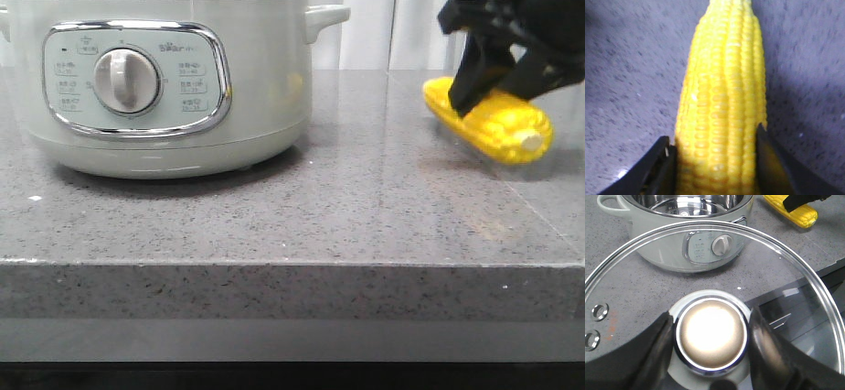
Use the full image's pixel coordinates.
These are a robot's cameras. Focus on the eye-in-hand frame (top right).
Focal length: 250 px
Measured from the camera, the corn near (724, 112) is 10.2 centimeters away.
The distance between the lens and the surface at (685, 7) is 20.6 centimeters.
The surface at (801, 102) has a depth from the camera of 17.5 centimeters.
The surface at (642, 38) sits 20.6 centimeters from the camera.
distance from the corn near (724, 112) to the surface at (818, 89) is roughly 10.1 centimeters
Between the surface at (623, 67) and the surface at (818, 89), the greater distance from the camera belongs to the surface at (623, 67).
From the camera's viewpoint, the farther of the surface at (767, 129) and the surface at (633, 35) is the surface at (633, 35).
